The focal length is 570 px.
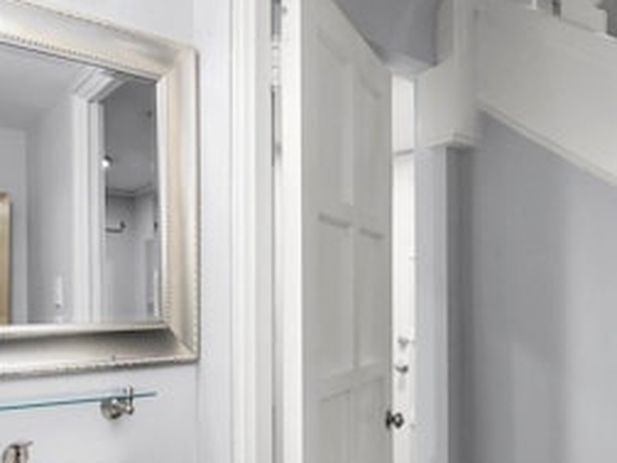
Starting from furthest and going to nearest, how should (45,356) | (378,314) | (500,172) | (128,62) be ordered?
(500,172) > (378,314) > (128,62) > (45,356)

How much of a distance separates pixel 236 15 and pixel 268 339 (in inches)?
28.2

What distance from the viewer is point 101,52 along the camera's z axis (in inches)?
49.3

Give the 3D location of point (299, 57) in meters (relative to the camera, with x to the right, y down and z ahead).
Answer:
(-0.04, -0.35, 1.26)

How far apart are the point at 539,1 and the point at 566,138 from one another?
569mm

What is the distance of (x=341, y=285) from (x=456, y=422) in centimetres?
86

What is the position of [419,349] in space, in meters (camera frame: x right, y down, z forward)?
(0.36, 0.42, 2.02)

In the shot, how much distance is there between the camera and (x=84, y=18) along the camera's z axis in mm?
1233

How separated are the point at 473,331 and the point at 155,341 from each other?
1.20 metres

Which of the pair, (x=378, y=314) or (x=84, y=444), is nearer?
(x=84, y=444)

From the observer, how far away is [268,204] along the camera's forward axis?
1.28 meters

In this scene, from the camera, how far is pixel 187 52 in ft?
4.57

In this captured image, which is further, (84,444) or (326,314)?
(326,314)

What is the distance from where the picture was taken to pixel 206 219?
134cm

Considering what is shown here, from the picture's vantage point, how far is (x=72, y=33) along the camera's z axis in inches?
47.7

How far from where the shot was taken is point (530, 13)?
2.03m

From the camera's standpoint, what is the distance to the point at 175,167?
1337 millimetres

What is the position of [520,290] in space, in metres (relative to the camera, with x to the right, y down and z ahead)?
(0.64, 0.21, 1.93)

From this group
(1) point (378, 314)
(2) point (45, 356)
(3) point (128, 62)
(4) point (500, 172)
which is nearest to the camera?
(2) point (45, 356)

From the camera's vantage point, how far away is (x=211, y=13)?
4.62 feet

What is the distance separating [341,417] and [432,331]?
70 cm

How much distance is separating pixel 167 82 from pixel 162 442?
843 millimetres

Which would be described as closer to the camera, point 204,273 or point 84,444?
point 84,444
